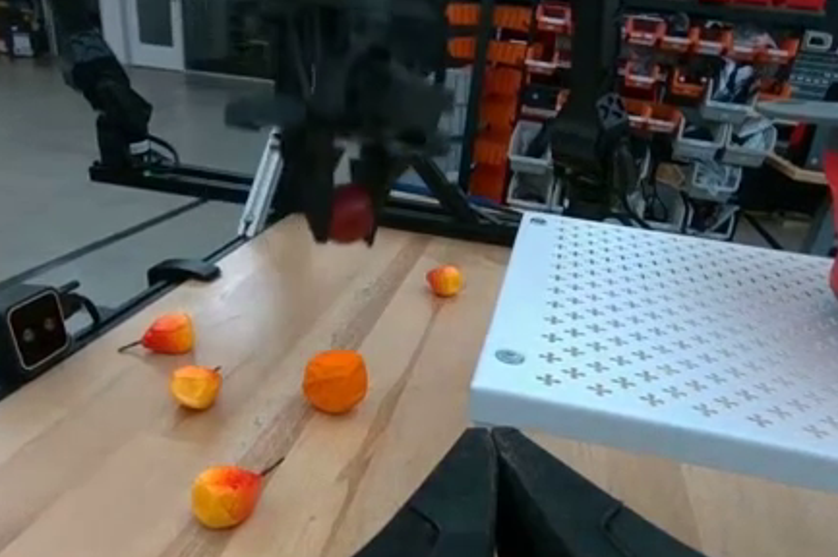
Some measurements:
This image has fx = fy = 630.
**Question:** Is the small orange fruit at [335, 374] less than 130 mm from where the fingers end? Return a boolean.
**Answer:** false

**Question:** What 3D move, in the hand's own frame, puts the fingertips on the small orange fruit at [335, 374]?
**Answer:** left: 69 mm / down: 100 mm / forward: 267 mm

